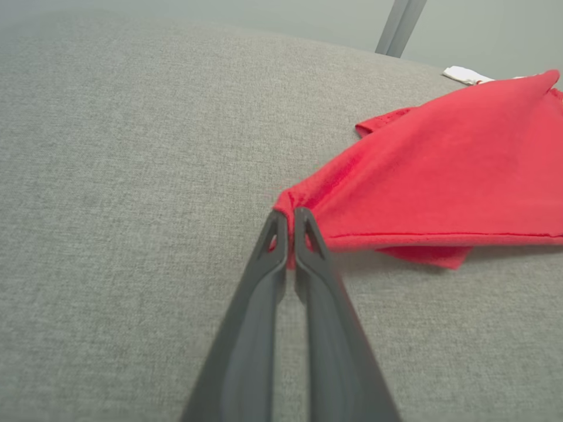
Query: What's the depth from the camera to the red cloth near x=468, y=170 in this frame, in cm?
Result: About 19.6cm.
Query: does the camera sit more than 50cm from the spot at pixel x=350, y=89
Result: no
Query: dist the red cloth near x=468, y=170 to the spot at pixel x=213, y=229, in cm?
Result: I get 17.6cm.
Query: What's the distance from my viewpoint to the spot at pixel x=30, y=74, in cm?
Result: Roughly 21.1cm.
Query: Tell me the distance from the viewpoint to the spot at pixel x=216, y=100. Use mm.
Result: I'd estimate 221mm.
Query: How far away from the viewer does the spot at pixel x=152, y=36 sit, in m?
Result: The camera is 0.282m from the spot at pixel x=152, y=36.
